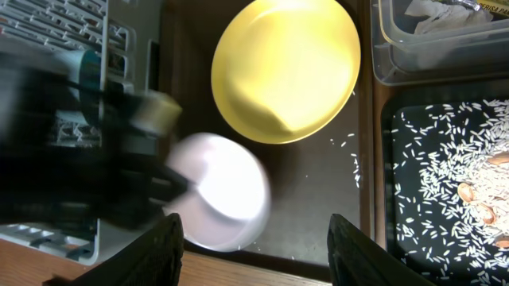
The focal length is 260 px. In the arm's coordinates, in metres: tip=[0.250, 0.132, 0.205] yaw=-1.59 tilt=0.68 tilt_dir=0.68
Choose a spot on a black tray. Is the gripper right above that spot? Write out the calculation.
Black tray: pixel (407, 102)
Spot straight below the gripper: (341, 186)
Error right in the image ≈ 0.066 m
Error up in the image ≈ 0.088 m
Image right, in the arm's axes = (cos(yaw), sin(yaw)) = (cos(-1.59), sin(-1.59)) = (-0.019, -1.000)
Image up, in the arm's axes = (-sin(yaw), cos(yaw)) = (1.000, -0.019)
Move = error right · image right + error up · image up = 0.066 · (-0.019, -1.000) + 0.088 · (1.000, -0.019) = (0.087, -0.068) m
Target = tip + move = (0.250, 0.132) + (0.087, -0.068) = (0.337, 0.064) m
Distance to move = √(0.087² + (-0.068)²) = 0.110 m
Lined up (within 0.02 m)? 0.110 ≥ 0.02, so no
